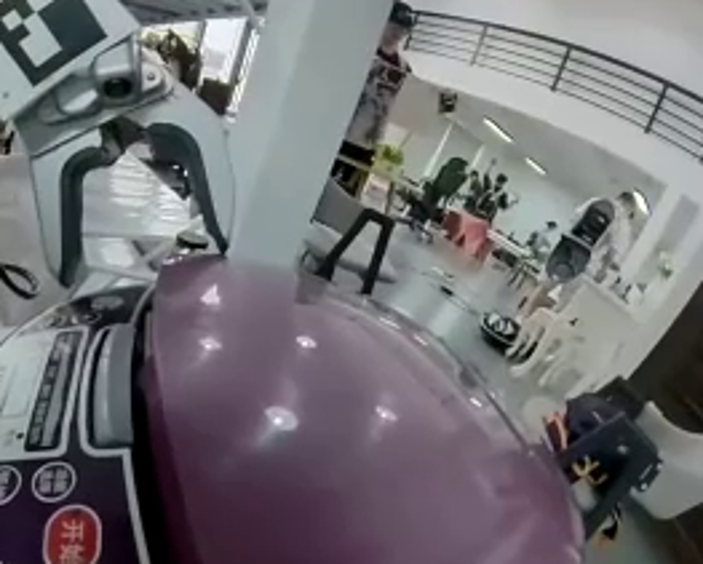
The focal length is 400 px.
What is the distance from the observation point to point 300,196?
1.275 metres

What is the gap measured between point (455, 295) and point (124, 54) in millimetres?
3787

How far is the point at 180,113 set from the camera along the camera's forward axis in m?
0.241

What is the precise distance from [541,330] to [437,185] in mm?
2873

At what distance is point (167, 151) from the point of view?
0.861 feet

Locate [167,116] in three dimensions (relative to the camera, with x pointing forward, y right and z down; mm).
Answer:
(237, -105, -109)

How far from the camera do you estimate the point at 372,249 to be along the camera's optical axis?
1.508m

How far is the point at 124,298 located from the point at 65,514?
14.7 cm

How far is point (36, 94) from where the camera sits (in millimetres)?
179

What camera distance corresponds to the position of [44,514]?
0.084 meters

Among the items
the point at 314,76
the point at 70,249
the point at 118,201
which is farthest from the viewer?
the point at 118,201

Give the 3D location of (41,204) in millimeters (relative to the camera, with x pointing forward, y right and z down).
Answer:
(211, -187, -63)

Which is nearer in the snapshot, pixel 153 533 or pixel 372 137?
pixel 153 533

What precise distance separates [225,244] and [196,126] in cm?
7.7

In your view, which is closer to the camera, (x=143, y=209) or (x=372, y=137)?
(x=143, y=209)

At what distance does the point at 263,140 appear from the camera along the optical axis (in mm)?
1131

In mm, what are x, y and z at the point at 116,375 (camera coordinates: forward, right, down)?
(144, -96, 36)

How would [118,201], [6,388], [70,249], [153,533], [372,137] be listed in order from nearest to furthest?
[153,533] → [6,388] → [70,249] → [118,201] → [372,137]

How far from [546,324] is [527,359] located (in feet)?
0.926

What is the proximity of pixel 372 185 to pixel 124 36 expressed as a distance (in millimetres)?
2196

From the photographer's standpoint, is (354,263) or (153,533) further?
(354,263)

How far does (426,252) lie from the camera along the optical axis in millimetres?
4816

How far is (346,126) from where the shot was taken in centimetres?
125.7
